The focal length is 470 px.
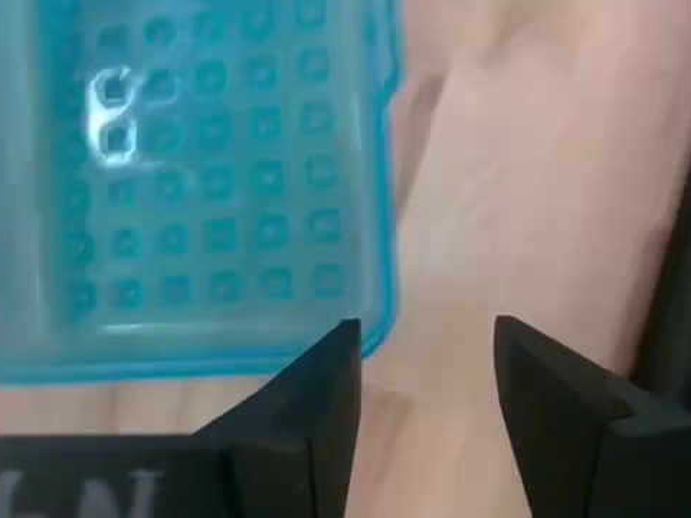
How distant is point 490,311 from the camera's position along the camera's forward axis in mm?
169

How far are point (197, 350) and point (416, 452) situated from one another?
87mm

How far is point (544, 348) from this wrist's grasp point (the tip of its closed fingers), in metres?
0.031

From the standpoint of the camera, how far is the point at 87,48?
0.171 meters

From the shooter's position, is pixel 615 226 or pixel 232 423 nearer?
pixel 232 423

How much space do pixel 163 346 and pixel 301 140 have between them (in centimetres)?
8.9

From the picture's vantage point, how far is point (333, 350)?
0.285ft

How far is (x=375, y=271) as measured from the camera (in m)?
0.168

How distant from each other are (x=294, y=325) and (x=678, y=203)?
15.5 cm

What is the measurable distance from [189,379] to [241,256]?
4.7cm

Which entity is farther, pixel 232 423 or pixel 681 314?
pixel 681 314

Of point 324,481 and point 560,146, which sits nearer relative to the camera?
point 324,481

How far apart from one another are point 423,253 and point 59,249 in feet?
0.425

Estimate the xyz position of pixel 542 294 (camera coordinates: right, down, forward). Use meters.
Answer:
(0.074, 0.013, 0.169)

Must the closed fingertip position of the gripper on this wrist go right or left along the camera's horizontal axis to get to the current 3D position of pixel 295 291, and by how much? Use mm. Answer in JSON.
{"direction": "left", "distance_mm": 36}

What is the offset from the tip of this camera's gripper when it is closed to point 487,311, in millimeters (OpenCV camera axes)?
(35, 0, 61)

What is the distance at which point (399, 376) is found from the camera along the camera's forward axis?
0.551ft

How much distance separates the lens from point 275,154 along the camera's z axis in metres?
0.171

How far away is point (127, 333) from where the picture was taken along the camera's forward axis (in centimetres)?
16.8

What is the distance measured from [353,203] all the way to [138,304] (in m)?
0.084

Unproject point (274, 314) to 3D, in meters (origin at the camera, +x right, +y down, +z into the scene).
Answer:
(-0.025, 0.020, 0.168)

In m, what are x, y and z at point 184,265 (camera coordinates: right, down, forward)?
(-0.057, 0.002, 0.169)

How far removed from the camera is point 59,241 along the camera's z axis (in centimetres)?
16.9

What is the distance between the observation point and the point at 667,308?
159 mm

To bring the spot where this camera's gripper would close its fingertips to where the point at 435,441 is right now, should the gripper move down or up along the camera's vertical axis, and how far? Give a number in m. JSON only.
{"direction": "down", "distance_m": 0.047}
